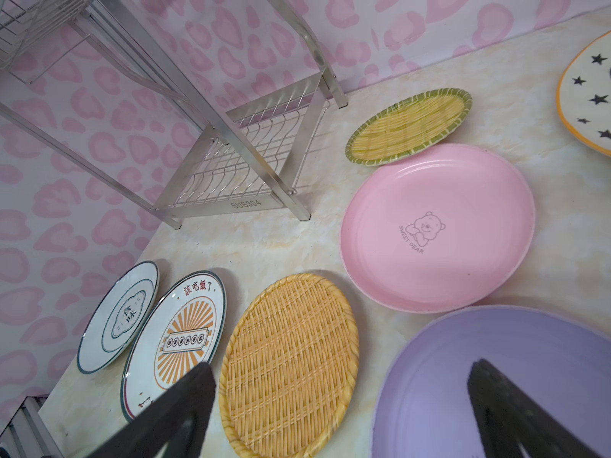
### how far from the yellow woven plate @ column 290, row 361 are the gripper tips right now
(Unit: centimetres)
21.8

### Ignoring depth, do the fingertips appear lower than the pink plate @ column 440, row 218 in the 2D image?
yes

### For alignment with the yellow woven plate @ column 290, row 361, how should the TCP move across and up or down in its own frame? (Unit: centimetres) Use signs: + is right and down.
-5.7, 16.3

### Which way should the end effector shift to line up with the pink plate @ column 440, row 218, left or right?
right

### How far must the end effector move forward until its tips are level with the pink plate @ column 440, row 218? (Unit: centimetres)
20.8

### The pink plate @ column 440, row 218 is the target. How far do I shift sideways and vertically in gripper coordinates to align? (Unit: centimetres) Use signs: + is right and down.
11.4, 3.3

